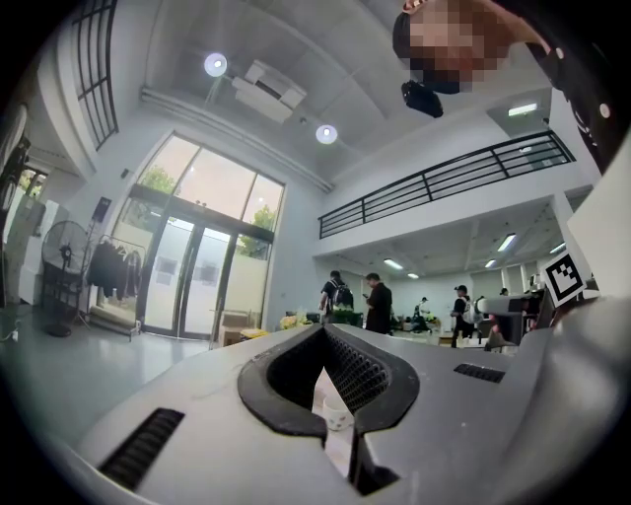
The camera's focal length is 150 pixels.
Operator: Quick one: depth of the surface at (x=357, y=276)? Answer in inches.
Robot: 218.8 inches
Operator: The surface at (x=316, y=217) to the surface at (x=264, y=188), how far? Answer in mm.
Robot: 1736 millimeters
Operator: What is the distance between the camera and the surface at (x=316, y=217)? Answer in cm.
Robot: 450.4 centimeters
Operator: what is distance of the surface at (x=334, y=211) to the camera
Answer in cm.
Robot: 406.1 centimeters
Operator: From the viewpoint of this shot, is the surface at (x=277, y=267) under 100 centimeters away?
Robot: No
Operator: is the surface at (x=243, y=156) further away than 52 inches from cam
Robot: Yes
